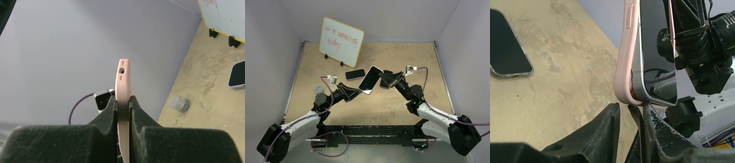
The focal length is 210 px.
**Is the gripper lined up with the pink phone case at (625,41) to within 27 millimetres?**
Nope

